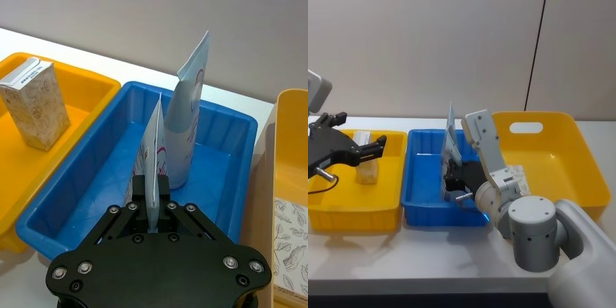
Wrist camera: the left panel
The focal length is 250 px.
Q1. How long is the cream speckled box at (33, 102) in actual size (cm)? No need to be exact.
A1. 11

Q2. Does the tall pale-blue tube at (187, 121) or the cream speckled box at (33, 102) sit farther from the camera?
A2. cream speckled box

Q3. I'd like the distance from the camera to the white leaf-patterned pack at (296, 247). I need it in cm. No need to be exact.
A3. 24

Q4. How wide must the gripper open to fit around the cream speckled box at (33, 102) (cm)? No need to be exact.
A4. 7

